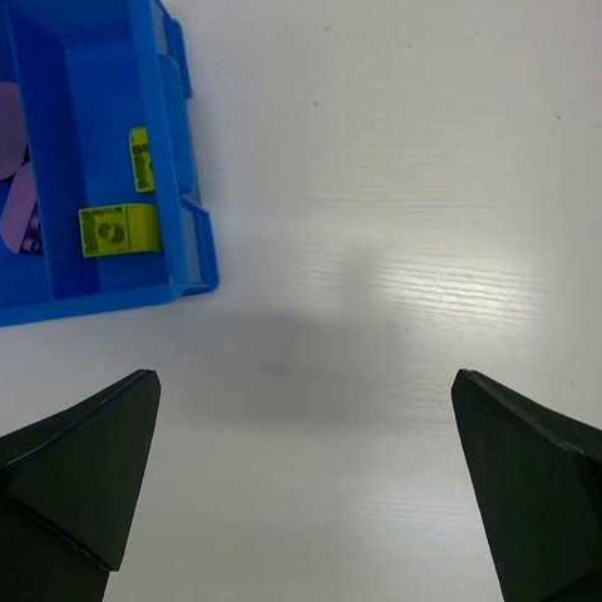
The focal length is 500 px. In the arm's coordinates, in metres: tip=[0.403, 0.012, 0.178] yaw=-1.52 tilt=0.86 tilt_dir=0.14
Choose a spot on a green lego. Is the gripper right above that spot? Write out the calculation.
Green lego: pixel (117, 228)
Spot straight below the gripper: (335, 339)
Gap right in the image ≈ -0.141 m
Gap up in the image ≈ 0.074 m
Image right, in the arm's axes = (cos(yaw), sin(yaw)) = (cos(-1.52), sin(-1.52)) = (0.051, -0.999)
Image up, in the arm's axes = (-sin(yaw), cos(yaw)) = (0.999, 0.051)
Move = gap right × image right + gap up × image up = -0.141 × (0.051, -0.999) + 0.074 × (0.999, 0.051) = (0.067, 0.145) m
Goal = tip + move = (0.403, 0.012) + (0.067, 0.145) = (0.470, 0.157) m
Distance to move = √(0.067² + 0.145²) = 0.160 m
Lined up (within 0.02 m)? 0.160 ≥ 0.02, so no
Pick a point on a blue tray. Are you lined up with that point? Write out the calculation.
Blue tray: pixel (97, 65)
Spot straight below the gripper: (335, 339)
Gap right in the image ≈ -0.165 m
Gap up in the image ≈ 0.191 m
Image right, in the arm's axes = (cos(yaw), sin(yaw)) = (cos(-1.52), sin(-1.52)) = (0.051, -0.999)
Image up, in the arm's axes = (-sin(yaw), cos(yaw)) = (0.999, 0.051)
Move = gap right × image right + gap up × image up = -0.165 × (0.051, -0.999) + 0.191 × (0.999, 0.051) = (0.182, 0.175) m
Goal = tip + move = (0.403, 0.012) + (0.182, 0.175) = (0.585, 0.187) m
Distance to move = √(0.182² + 0.175²) = 0.252 m
Lined up (within 0.02 m)? 0.252 ≥ 0.02, so no
